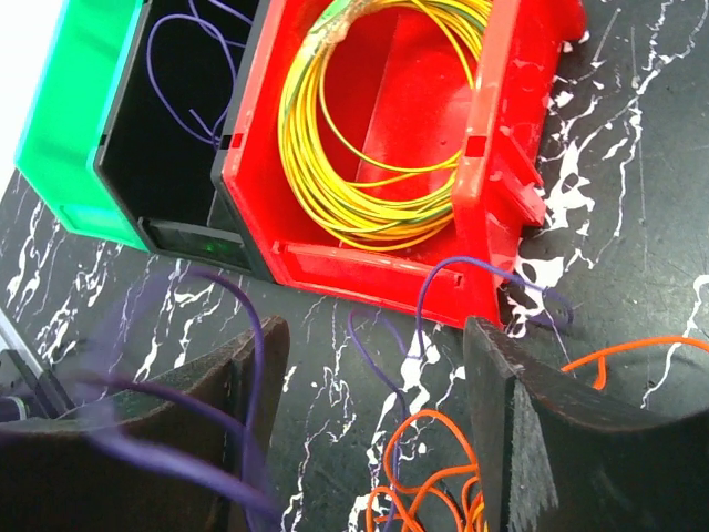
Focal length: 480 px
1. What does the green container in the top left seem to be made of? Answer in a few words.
Smooth molded plastic
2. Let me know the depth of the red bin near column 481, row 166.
144 mm.
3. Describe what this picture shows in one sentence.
Two dark gripper fingers are above a black, white-veined surface with loose purple and orange wires, near green, black and red bins, the red one holding a coil of yellow-green wire.
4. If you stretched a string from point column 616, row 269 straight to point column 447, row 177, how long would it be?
90 mm.
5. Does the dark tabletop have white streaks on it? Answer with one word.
Yes
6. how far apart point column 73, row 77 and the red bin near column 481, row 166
355 mm.
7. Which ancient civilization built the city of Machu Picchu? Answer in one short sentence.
Machu Picchu was built by the Inca.
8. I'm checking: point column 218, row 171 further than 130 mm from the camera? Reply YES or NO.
YES.
